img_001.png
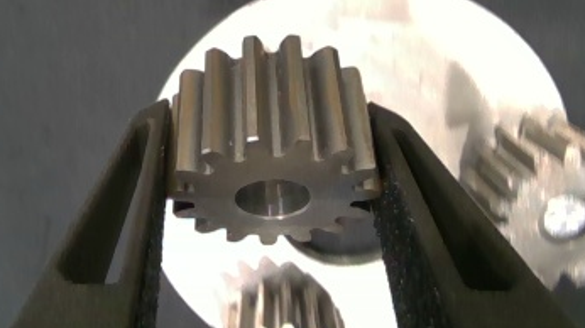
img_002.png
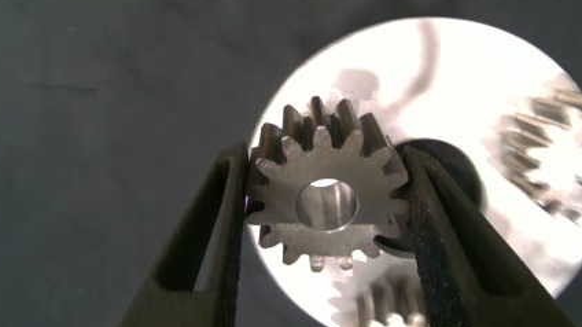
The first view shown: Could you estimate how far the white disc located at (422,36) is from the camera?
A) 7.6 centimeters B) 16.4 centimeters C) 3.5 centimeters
B
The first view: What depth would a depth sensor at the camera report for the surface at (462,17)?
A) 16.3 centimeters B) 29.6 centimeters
A
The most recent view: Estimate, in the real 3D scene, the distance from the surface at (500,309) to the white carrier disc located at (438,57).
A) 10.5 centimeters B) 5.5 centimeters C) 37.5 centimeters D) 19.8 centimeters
A
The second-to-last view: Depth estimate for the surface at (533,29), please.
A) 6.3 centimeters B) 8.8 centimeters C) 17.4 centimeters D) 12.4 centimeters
C
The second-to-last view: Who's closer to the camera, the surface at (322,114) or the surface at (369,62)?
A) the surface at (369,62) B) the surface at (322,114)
B
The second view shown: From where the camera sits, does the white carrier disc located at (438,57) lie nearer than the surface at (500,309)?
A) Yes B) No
B
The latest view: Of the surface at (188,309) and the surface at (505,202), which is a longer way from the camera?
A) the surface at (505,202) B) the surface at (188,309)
A
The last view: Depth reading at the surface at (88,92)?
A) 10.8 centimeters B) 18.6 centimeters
B
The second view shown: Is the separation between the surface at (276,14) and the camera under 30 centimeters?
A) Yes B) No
A
